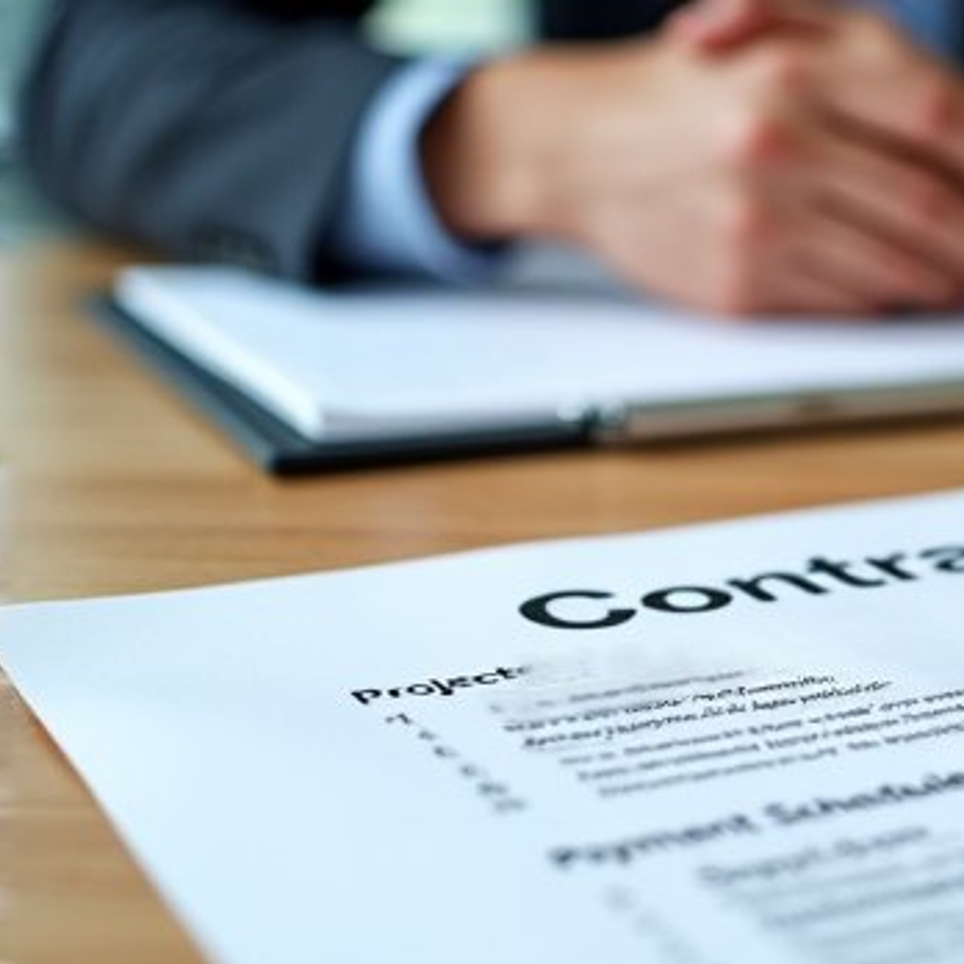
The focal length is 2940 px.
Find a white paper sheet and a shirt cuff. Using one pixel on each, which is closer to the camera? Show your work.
White paper sheet: at (583, 350), depth: about 71.2 cm
Shirt cuff: at (400, 189), depth: about 79.8 cm
Depths: 71.2 < 79.8
Closer: white paper sheet
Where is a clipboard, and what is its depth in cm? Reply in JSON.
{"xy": [613, 419], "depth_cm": 65.3}
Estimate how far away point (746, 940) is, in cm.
42.7
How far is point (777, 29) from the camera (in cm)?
80.4
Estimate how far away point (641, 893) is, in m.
0.437
